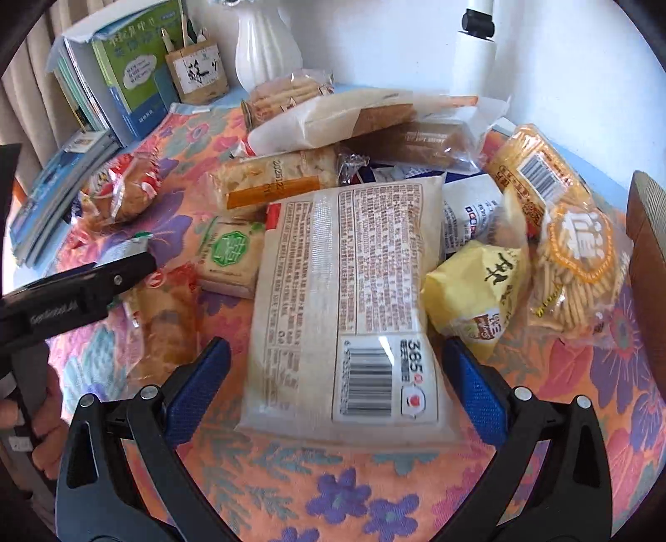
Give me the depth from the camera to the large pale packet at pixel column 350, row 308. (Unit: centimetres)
The depth is 10.3 centimetres.
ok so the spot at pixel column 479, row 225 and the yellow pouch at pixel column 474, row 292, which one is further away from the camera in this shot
The spot at pixel column 479, row 225, it's more distant.
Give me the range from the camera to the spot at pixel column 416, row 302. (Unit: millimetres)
That's 90 millimetres.
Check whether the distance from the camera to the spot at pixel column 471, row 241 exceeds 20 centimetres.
No
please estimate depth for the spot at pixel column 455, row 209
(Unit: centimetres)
12.5 centimetres, roughly.
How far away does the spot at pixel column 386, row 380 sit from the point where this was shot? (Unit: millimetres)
It's roughly 85 millimetres from the lens.
